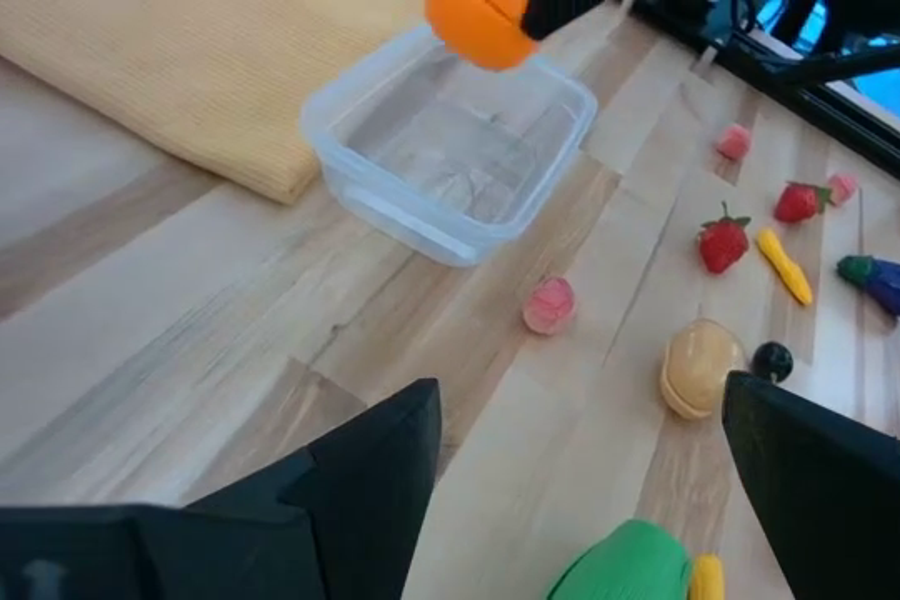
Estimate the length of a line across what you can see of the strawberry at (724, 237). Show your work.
Actual size ≈ 4.1 cm
Edges: (704, 262), (743, 216)
Size in the image = sqrt((743 - 704)^2 + (262 - 216)^2) = 60 px
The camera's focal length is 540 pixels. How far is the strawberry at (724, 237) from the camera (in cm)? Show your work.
Distance from the camera = focal length * actual size / size in the image = 540 * 4.1 / 60 = 36.9 cm
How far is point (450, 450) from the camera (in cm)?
24.2
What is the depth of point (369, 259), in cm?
28.4
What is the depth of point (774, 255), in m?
0.413
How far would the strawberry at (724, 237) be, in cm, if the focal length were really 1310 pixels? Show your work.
Distance from the camera = focal length * actual size / size in the image = 1310 * 4.1 / 60 = 89.5 cm
